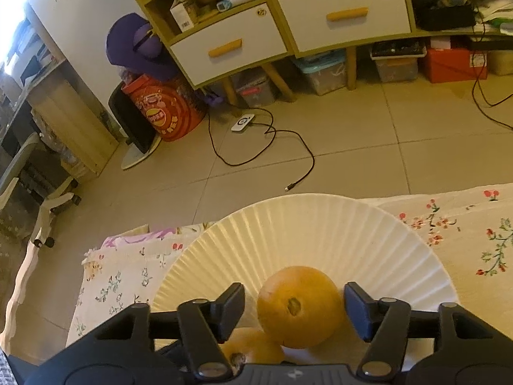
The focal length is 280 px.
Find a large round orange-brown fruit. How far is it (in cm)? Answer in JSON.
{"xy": [299, 301], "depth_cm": 14.8}
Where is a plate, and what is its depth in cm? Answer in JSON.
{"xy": [349, 238], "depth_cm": 17.7}
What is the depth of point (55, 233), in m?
1.23
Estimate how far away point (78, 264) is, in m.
0.94
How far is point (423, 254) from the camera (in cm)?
14.5
